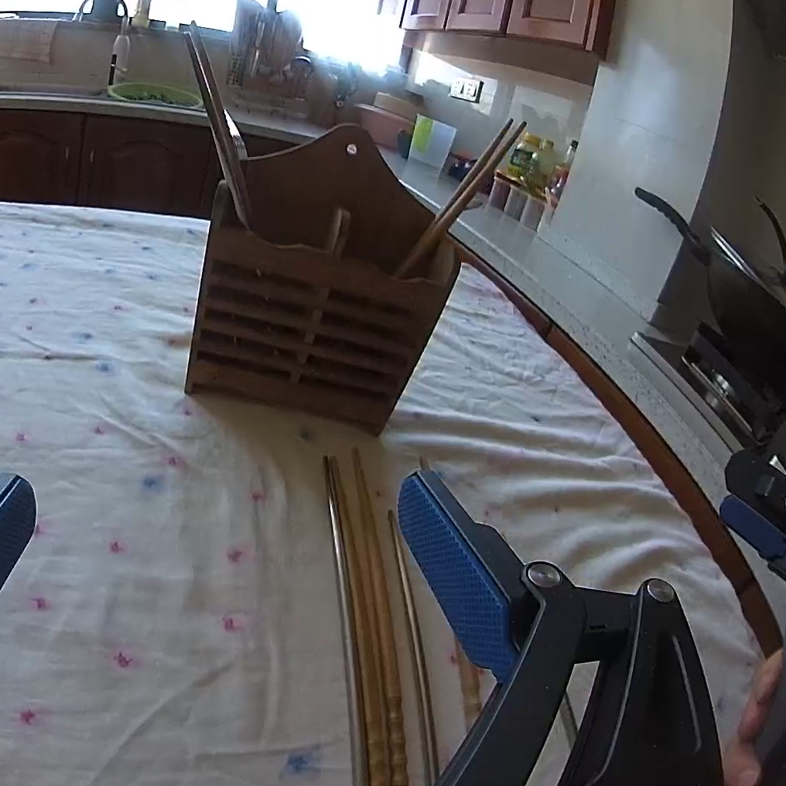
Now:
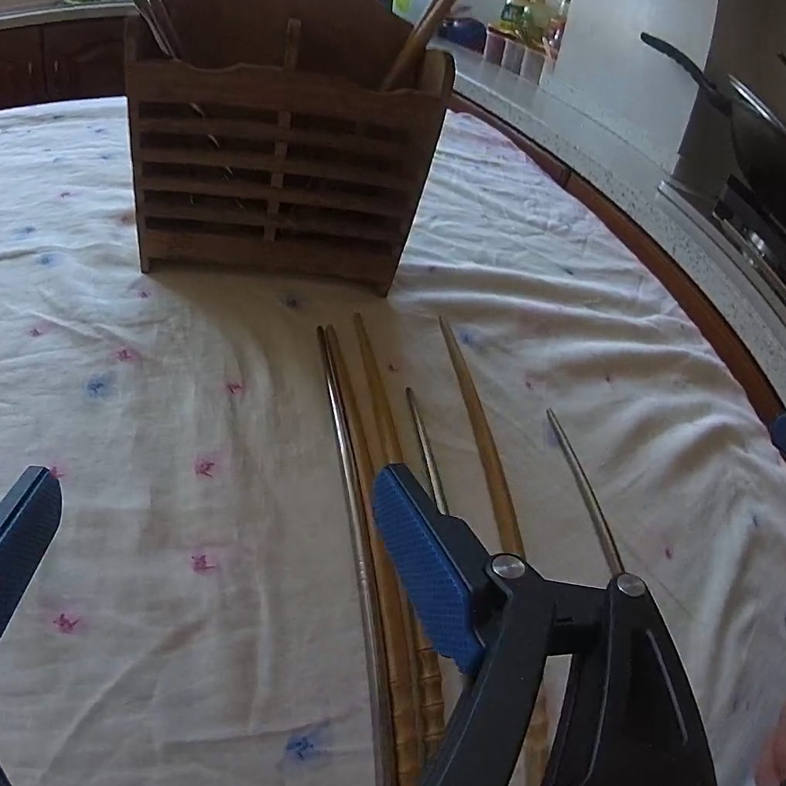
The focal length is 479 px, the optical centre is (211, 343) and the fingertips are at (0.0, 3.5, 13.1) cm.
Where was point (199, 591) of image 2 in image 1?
[228, 644]
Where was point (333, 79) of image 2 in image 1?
[366, 265]
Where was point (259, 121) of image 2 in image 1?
[304, 291]
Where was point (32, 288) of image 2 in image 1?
[93, 391]
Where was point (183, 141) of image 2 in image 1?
[242, 297]
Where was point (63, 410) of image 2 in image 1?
[124, 498]
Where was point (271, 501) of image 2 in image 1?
[282, 584]
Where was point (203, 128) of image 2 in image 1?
[260, 290]
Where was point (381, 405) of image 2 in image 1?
[368, 522]
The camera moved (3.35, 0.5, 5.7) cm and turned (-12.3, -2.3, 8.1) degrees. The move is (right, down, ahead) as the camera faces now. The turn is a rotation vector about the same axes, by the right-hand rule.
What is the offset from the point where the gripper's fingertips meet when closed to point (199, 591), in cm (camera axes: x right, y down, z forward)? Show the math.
In image 1: (228, 644)
Lens distortion: too large to triangulate
Depth by eye: about 14.1 cm
Right of the camera: about -0.4 cm
Down from the camera: about 8.1 cm
From the fingertips = (right, down, depth) - fingertips = (-0.4, 8.1, 14.1) - (0.0, 3.5, 13.1) = (-0.4, 4.6, 1.0) cm
Between the fingers? no
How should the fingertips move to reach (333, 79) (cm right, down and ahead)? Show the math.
In image 1: (366, 265)
Lens distortion: too large to triangulate
Depth by eye: about 17.8 cm
Right of the camera: about 5.2 cm
Down from the camera: about -11.3 cm
From the fingertips = (right, down, depth) - fingertips = (5.2, -11.3, 17.8) - (0.0, 3.5, 13.1) = (5.2, -14.8, 4.7) cm
Between the fingers? no
